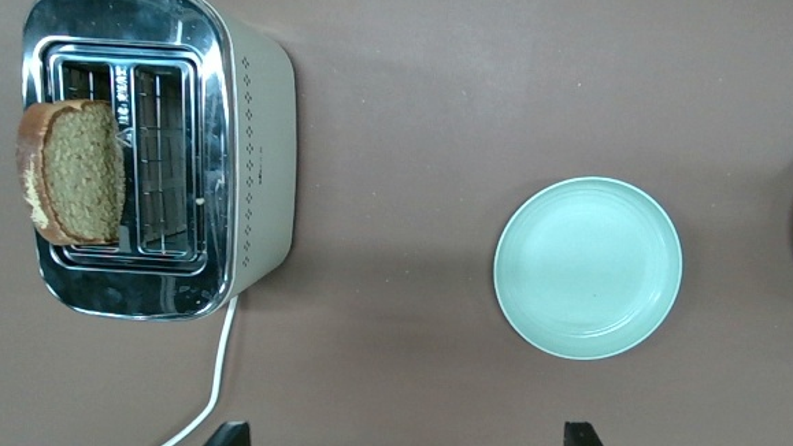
Which way would a fan aimed from the bread slice seen at (71, 166) at the toaster seen at (199, 89) push the air, left or right as seen by the camera?
Answer: right
To get closer to the bread slice seen at (71, 166), which way should the gripper slide sideways in the camera's view, right or left?
Answer: left
Answer false or true: in the wrist camera view, the gripper is to the right of the toaster seen at (199, 89).
Answer: true
